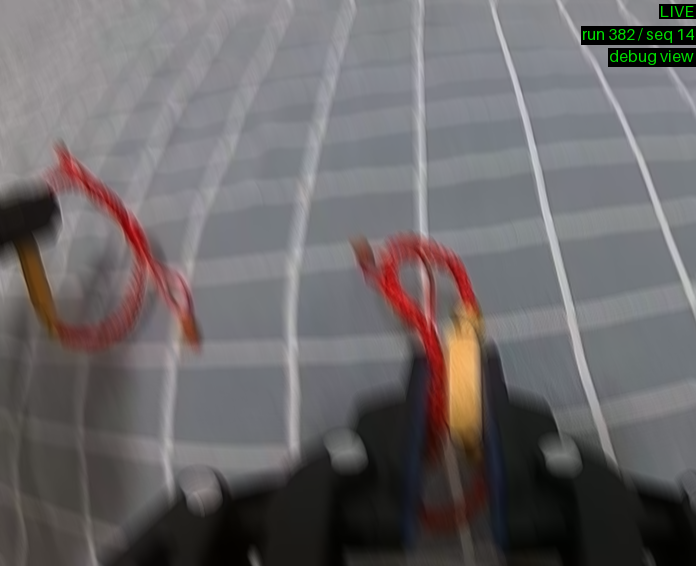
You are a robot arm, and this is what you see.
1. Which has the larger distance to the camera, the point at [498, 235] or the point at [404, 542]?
the point at [498, 235]
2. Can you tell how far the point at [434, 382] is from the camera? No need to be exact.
0.11 meters
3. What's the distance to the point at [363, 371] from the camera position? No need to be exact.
0.15 meters
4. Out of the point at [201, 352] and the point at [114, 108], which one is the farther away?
the point at [114, 108]
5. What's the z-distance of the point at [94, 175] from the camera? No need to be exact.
0.24 meters
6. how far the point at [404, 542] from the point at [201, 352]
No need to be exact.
0.12 meters
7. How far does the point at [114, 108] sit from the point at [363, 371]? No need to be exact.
0.26 meters
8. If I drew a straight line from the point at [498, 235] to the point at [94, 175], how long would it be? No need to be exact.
0.23 meters
